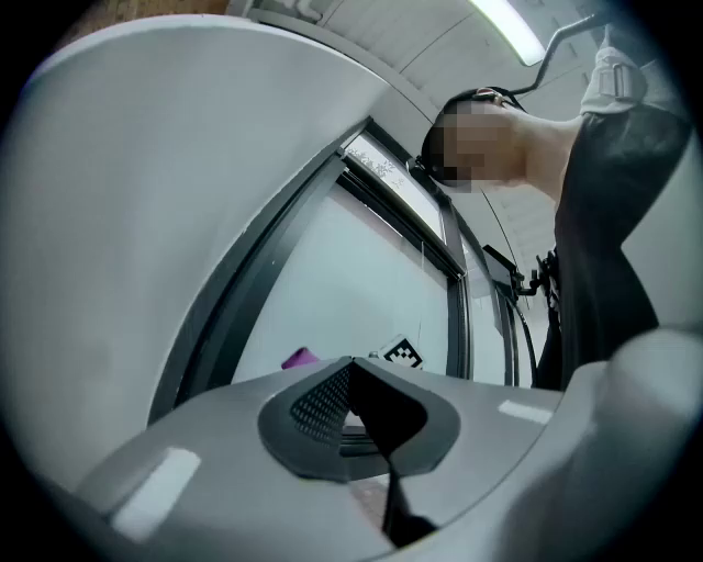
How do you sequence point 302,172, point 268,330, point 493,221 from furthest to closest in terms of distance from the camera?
1. point 493,221
2. point 302,172
3. point 268,330

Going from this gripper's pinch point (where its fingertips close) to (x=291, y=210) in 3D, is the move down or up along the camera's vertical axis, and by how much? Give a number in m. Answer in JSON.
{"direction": "up", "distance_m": 0.223}

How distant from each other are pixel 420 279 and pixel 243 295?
2.304 feet

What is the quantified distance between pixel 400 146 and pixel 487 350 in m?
1.85

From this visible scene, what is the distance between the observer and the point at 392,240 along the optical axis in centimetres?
70.6

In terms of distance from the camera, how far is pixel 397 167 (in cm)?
117.0

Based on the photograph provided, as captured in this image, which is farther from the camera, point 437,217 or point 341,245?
point 437,217

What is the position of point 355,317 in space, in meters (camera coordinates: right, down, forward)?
(0.012, 0.110, 0.475)

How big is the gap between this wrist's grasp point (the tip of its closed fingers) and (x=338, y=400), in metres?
0.03

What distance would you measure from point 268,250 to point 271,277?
5.7 centimetres

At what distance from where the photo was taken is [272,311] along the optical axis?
34.3 cm

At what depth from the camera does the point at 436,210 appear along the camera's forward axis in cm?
131.5

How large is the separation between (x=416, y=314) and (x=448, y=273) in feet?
1.41

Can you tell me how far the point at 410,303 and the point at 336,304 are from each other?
1.116 feet

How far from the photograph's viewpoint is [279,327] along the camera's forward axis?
34.1 centimetres

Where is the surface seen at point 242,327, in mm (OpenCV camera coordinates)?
(-195, 85, 261)

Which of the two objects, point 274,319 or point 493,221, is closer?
point 274,319

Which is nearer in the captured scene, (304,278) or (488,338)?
(304,278)

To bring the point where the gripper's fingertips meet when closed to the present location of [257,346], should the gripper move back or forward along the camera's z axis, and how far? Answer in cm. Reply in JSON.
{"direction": "forward", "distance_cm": 19.0}

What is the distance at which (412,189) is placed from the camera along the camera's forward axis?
1.18 metres

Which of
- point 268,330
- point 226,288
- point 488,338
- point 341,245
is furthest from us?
point 488,338

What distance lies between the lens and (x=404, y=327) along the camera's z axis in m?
0.58

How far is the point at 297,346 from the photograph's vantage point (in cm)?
35.1

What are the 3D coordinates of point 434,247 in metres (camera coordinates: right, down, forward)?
(0.415, -0.164, 0.767)

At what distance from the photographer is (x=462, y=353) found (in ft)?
2.19

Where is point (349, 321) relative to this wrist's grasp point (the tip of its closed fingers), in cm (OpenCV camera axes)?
(-1.2, 6.2, 35.1)

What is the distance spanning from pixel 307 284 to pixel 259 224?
0.609 ft
